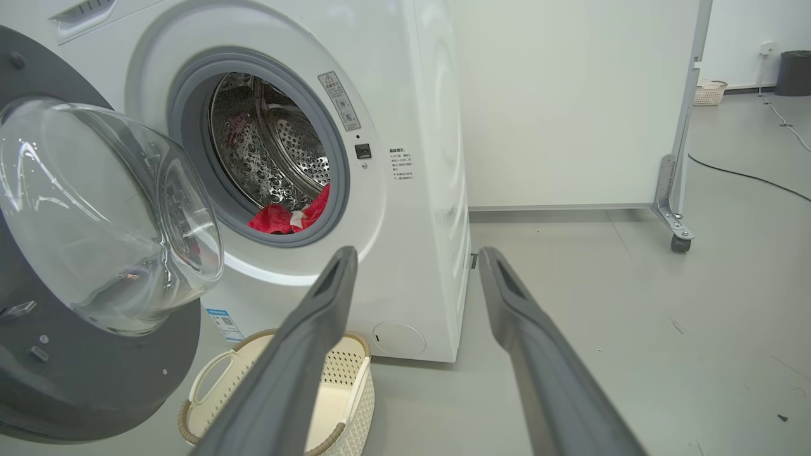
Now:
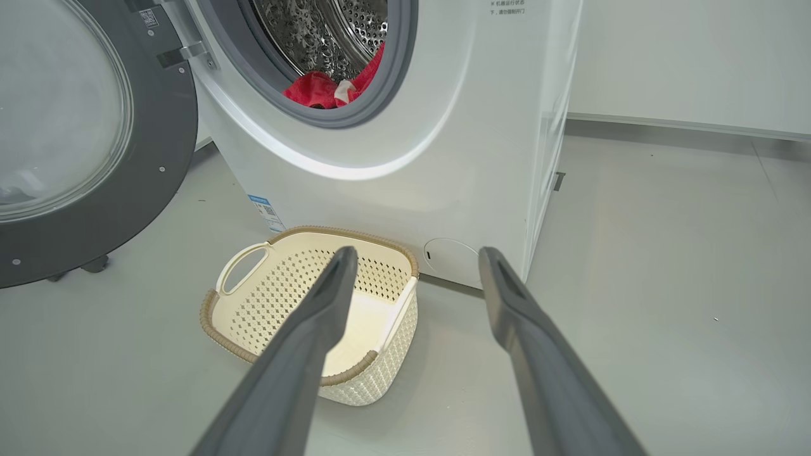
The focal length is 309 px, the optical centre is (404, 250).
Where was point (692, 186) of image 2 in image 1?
[570, 253]
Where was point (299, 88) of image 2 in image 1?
[260, 219]
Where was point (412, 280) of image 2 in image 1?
[366, 360]
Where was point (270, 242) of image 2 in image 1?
[235, 349]
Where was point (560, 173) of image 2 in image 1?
[474, 254]
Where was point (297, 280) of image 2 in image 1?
hidden
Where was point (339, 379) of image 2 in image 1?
[315, 453]
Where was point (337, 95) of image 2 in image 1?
[292, 222]
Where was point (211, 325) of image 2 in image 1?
[189, 432]
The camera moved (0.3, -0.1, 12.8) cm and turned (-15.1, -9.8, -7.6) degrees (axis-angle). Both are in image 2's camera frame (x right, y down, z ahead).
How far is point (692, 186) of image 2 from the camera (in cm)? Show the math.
In image 1: (570, 253)
Lens distortion: too large to triangulate
Depth ≈ 67.9 cm
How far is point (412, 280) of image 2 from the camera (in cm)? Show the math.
In image 1: (366, 360)
Lens distortion: small
With the camera's turn undone = (366, 360) rotated by (15.1, 9.8, 7.6) degrees = (412, 272)
Shift in y = 272 - 280 = -8 px, too small to triangulate
Depth ≈ 41.1 cm
